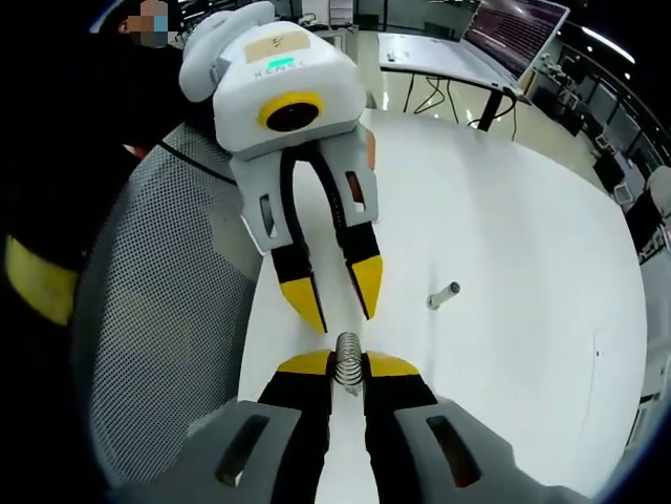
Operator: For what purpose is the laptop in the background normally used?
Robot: A laptop is normally used for portable computing tasks, such as writing, programming and viewing information.
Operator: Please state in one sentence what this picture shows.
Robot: The picture shows two grippers with yellow-tipped jaws above a white table, one of which is holding a small metal coil.
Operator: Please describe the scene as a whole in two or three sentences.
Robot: A wide-angle view shows a white tabletop in an indoor workspace, with a white gripper device reaching in from above and another gripper at the lower edge. Both have yellow-tipped jaws, and a small metallic cylindrical object rests on the table. A mesh-backed surface is visible on the left, and a laptop stands on another table in the background.
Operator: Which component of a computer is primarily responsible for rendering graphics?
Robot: The graphics processing unit (GPU).
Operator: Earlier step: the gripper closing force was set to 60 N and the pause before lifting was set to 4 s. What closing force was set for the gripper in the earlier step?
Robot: 60 N
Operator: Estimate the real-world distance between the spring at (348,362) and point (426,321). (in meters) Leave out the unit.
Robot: 0.140
